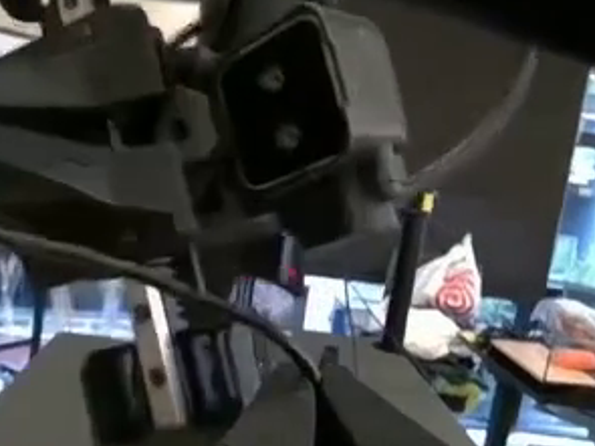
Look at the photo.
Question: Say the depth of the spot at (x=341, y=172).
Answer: The z-distance from the camera to the spot at (x=341, y=172) is 0.20m.

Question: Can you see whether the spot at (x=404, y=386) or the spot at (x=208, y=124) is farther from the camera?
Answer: For the spot at (x=404, y=386) versus the spot at (x=208, y=124), the deeper object is the spot at (x=404, y=386).

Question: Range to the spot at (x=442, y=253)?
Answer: From the lens, the spot at (x=442, y=253) is about 3.41m away.

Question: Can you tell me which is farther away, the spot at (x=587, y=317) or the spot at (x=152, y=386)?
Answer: Comparing how far the spot at (x=587, y=317) and the spot at (x=152, y=386) are from the camera, the farther is the spot at (x=587, y=317).

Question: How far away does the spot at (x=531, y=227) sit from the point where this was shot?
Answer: The range from the camera to the spot at (x=531, y=227) is 3.48m.

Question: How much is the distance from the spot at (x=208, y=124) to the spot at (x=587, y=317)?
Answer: A string stretched from the spot at (x=208, y=124) to the spot at (x=587, y=317) would measure 2.46m.

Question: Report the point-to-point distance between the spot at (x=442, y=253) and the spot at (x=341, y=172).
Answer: Going straight from the spot at (x=442, y=253) to the spot at (x=341, y=172) covers 3.29m.

